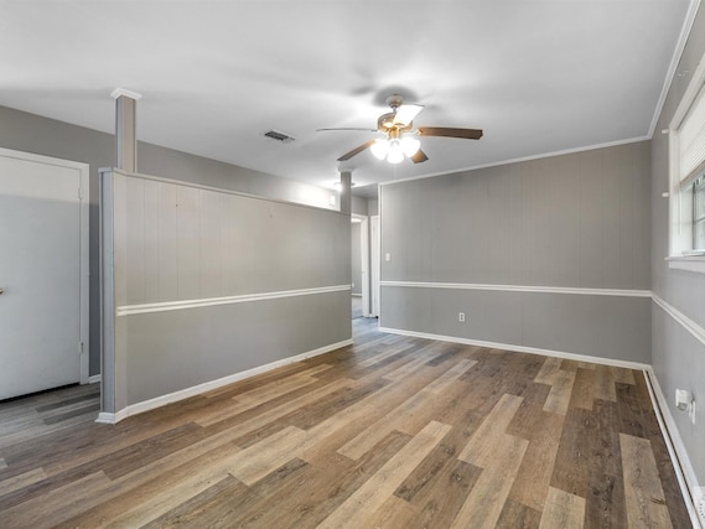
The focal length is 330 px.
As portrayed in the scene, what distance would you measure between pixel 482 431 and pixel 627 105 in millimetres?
2968

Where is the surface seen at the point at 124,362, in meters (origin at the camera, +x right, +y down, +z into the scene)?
(-1.79, 0.77, 2.58)

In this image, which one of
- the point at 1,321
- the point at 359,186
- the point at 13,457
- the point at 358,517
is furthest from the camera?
the point at 359,186

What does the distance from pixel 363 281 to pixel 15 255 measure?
18.0 feet

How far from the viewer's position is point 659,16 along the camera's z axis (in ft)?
6.05

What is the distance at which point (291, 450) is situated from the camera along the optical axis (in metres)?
2.13

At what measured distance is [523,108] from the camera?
296 cm

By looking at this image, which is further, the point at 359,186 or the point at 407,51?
the point at 359,186

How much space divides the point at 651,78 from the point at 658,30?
0.67m

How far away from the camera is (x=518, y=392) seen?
10.2 feet

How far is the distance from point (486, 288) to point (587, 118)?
230cm

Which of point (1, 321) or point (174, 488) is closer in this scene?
point (174, 488)

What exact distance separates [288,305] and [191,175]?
2.05 meters

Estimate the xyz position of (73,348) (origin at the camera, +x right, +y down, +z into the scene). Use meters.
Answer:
(-2.77, 0.84, 3.25)

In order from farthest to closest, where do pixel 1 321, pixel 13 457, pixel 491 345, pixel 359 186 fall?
1. pixel 359 186
2. pixel 491 345
3. pixel 1 321
4. pixel 13 457

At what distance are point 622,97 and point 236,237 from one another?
11.8 feet

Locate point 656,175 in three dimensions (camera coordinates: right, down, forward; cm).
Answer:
(291, -86, 329)

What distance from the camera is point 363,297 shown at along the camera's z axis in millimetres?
7379

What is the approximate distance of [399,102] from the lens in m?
2.69

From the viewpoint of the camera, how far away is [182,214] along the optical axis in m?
2.94

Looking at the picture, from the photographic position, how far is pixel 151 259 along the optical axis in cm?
275

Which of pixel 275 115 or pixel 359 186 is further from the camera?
pixel 359 186

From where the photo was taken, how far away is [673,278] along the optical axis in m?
2.42
